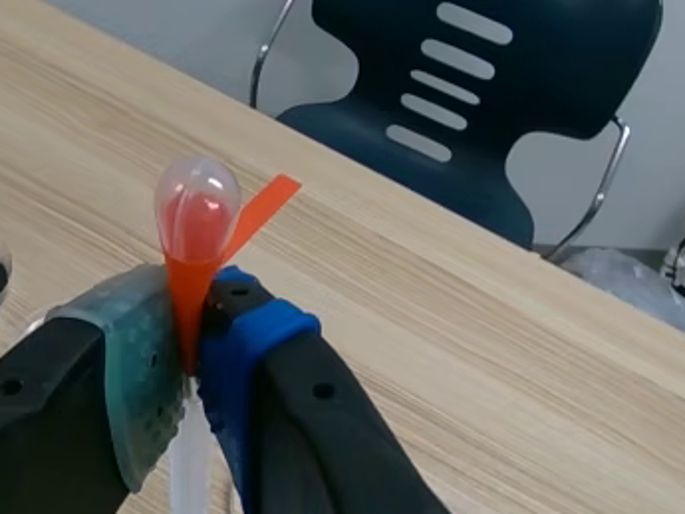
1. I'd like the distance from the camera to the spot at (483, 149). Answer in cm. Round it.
123 cm.
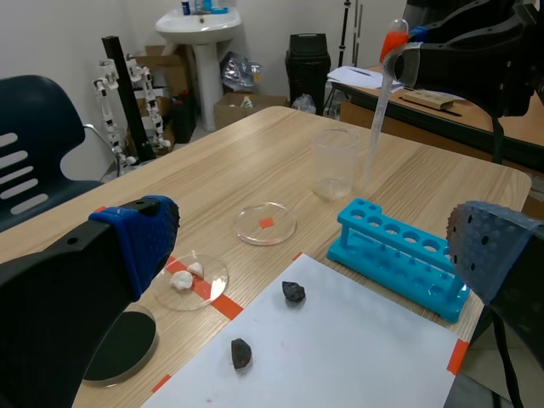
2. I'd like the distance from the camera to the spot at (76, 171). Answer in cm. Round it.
167 cm.
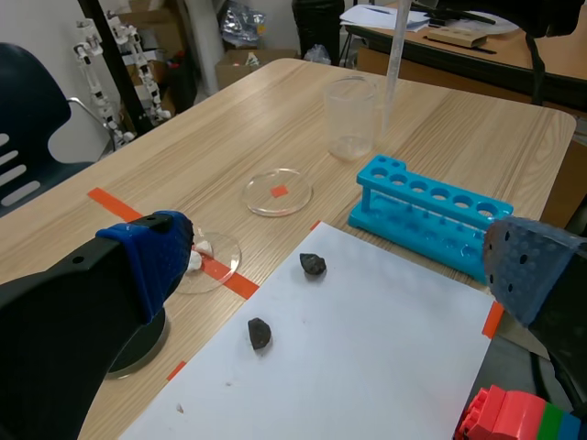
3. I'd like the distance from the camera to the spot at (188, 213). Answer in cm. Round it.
47 cm.
